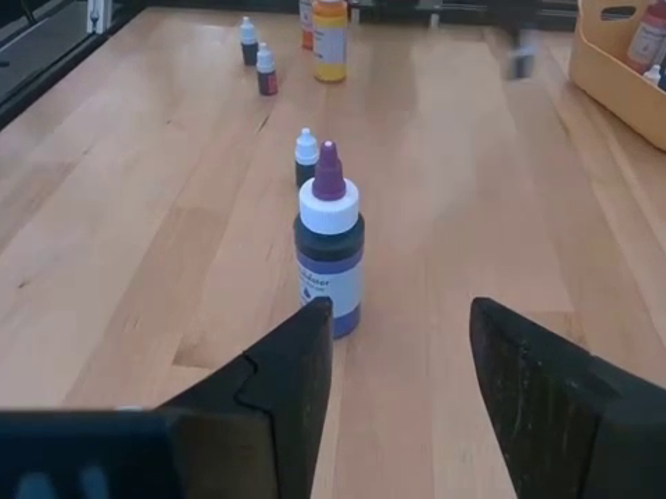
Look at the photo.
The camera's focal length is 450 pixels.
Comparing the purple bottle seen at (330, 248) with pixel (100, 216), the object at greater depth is pixel (100, 216).
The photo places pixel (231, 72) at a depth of 49.2 centimeters.
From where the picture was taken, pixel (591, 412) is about 6.0 centimeters away.
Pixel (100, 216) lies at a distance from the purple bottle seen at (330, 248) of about 20.7 centimeters.
